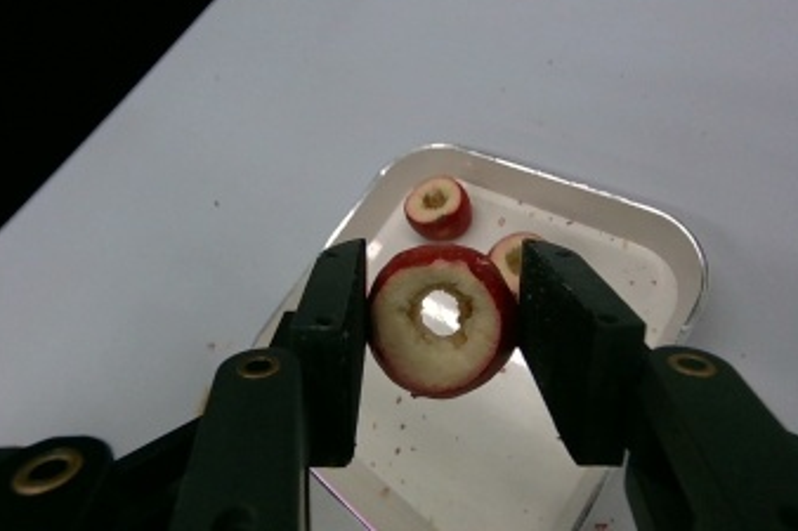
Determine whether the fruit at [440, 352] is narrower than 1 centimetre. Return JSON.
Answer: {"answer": false}
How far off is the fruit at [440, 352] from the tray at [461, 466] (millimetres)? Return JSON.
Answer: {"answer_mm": 123}
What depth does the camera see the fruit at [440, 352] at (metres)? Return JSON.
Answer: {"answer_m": 0.081}
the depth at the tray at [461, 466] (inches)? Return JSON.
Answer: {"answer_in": 7.3}
